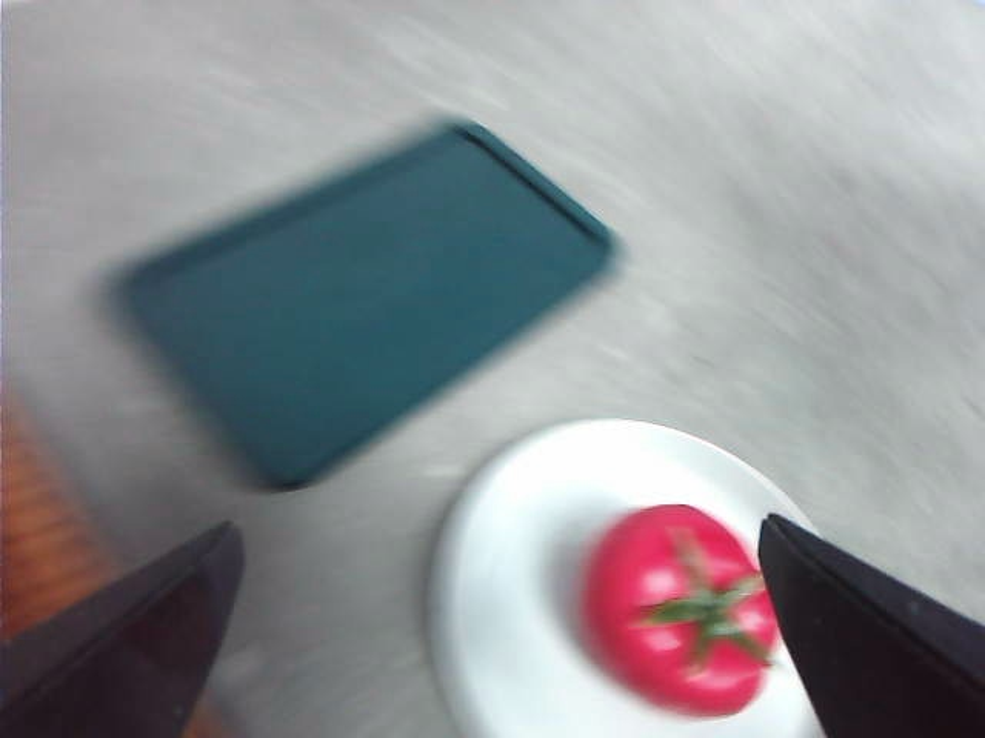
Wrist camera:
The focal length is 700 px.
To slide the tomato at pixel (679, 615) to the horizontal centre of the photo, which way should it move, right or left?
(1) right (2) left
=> (2) left
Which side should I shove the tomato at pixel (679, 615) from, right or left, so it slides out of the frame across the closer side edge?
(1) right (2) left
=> (2) left
